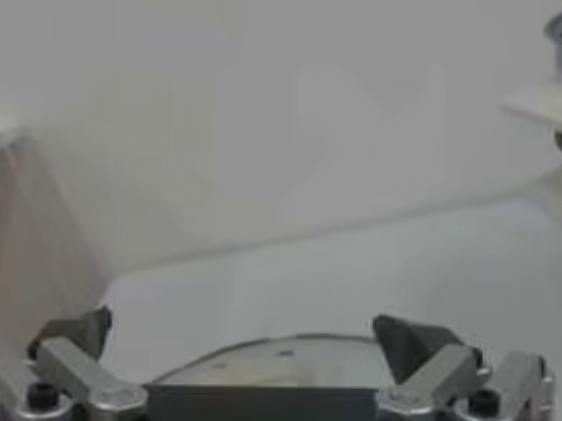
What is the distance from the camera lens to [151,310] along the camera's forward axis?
69.1cm

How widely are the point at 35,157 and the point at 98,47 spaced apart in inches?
6.04

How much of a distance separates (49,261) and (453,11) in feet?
1.780

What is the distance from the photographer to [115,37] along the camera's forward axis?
71.0 centimetres

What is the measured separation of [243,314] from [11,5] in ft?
1.383

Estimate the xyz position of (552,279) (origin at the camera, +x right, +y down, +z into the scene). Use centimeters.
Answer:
(22.0, 5.5, 57.5)

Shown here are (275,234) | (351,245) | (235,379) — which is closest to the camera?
(235,379)

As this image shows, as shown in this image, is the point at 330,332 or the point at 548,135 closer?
the point at 330,332

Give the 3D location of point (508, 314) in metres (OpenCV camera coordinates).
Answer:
(0.175, 0.080, 0.548)

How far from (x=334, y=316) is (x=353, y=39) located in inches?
11.38

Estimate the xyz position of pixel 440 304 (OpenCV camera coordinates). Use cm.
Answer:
(13.2, 7.7, 58.2)

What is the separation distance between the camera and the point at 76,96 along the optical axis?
2.408ft

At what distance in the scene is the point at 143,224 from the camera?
781mm

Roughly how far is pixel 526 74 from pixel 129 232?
470mm

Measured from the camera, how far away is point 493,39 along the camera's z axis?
69.5cm

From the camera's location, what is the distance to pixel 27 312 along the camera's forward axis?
83.2cm

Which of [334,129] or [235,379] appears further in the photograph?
[334,129]

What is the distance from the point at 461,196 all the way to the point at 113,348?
1.314 feet

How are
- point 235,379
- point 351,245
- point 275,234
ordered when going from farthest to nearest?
point 275,234, point 351,245, point 235,379

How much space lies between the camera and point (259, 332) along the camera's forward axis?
23.88 inches

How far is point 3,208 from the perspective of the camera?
78.4cm

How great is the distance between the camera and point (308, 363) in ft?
1.802
